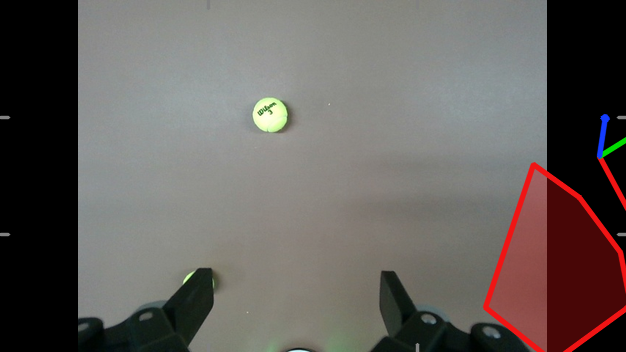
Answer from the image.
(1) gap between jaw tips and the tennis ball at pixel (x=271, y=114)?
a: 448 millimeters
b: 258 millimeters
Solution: a
